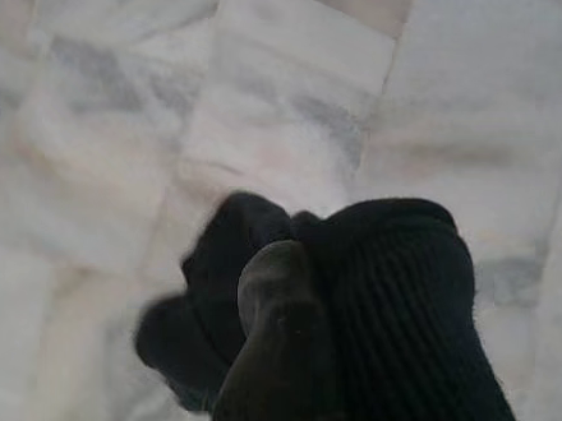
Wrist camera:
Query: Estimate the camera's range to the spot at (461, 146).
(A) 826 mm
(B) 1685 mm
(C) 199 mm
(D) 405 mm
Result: A
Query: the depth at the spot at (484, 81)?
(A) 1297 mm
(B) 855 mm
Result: B
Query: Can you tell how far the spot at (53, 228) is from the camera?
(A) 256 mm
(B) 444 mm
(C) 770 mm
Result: C
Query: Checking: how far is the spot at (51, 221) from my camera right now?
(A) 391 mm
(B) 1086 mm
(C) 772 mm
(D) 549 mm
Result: C
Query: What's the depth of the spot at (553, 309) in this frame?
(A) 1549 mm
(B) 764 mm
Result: B
